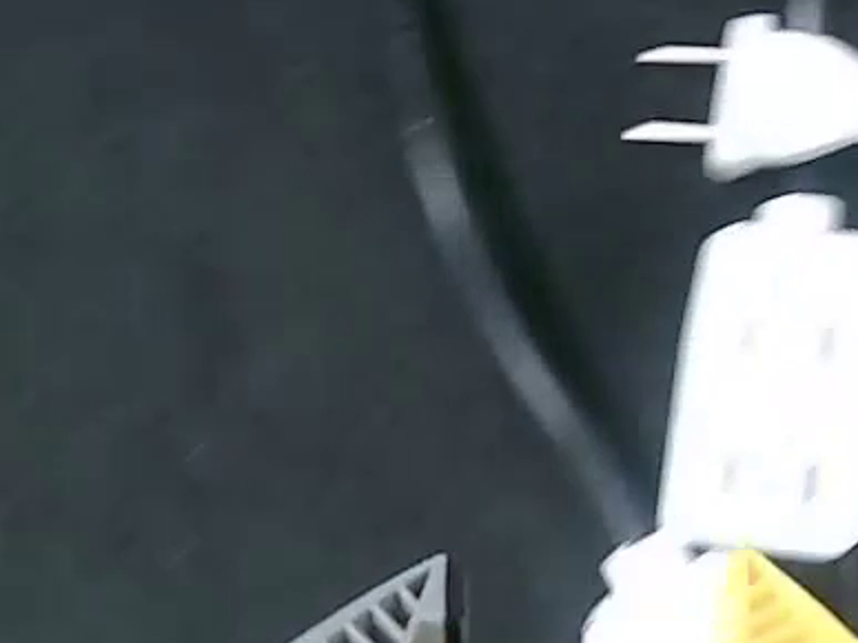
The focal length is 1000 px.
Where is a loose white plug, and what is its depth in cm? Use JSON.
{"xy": [801, 100], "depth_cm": 16.8}
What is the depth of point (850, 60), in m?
0.167
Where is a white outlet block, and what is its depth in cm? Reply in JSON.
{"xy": [781, 386], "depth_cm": 16.2}
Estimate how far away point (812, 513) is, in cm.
16.1
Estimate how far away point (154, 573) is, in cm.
18.9
